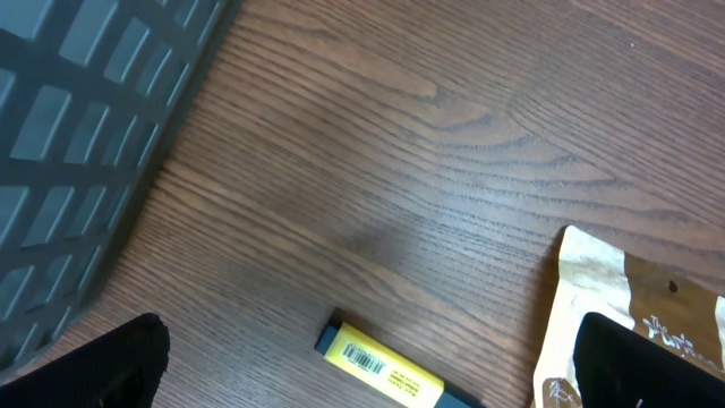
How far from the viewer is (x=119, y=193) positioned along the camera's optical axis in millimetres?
197

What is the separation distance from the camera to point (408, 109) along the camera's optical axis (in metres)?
0.240

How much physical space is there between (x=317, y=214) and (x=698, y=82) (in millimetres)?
266

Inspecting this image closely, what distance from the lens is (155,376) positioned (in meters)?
0.089

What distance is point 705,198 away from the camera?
0.791 ft

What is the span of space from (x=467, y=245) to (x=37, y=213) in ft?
0.720

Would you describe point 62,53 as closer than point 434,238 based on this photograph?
Yes

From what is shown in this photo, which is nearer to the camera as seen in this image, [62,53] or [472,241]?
[62,53]

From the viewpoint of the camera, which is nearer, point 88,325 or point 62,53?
point 62,53

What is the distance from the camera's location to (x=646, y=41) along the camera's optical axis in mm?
241

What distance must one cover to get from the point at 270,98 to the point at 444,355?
0.203 m

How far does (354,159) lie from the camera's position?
240mm

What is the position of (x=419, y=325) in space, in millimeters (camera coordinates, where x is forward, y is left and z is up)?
(240, -36, -79)

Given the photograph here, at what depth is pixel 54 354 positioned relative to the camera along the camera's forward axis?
240 millimetres

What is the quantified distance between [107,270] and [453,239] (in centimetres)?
22.3

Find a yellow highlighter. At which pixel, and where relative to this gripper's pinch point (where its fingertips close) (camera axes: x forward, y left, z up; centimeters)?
[380,368], offset (12.9, -1.0, -6.7)

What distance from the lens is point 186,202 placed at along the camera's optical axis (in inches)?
9.39

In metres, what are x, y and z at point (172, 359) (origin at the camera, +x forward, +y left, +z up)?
(0.239, 0.126, -0.102)

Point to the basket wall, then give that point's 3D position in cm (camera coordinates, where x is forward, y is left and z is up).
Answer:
(78,135), at (14.3, 11.3, 2.7)
